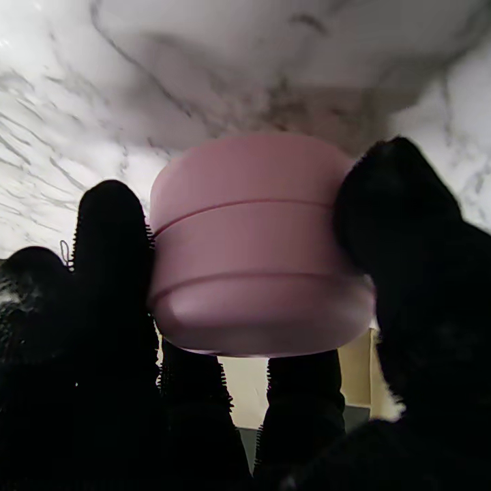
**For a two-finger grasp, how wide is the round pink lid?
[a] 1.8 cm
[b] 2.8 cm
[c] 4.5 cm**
[c]

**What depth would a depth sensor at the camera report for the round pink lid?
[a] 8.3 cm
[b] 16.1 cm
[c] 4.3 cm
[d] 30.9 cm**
[a]

